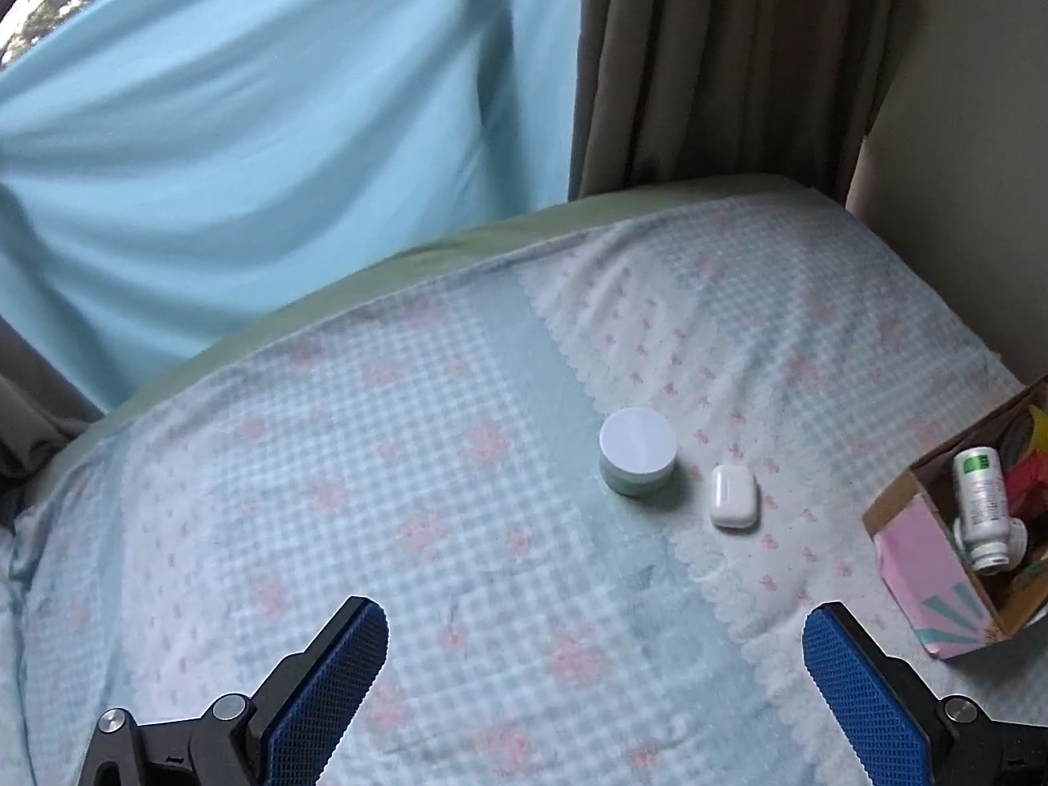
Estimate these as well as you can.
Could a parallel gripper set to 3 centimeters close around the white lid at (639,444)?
No
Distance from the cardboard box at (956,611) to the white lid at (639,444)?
31.4 centimeters
